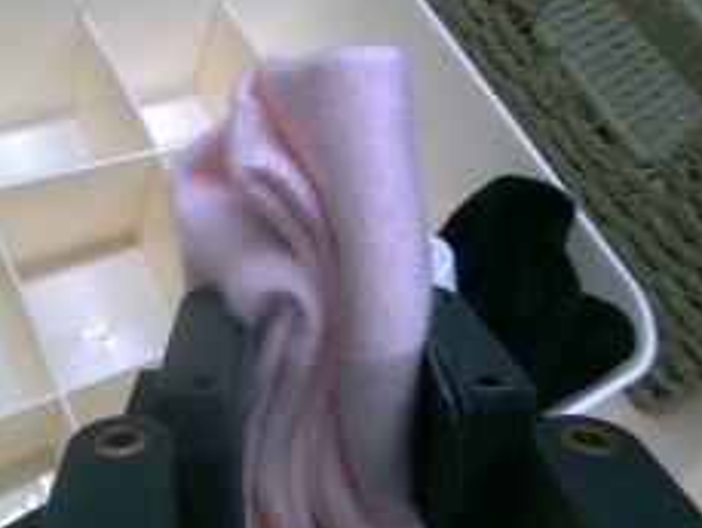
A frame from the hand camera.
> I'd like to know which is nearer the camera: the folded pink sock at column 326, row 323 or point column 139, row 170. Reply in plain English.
The closer one is the folded pink sock at column 326, row 323.
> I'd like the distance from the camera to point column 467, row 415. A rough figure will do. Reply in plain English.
74 mm.
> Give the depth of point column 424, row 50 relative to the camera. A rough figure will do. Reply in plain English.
264 mm or so.
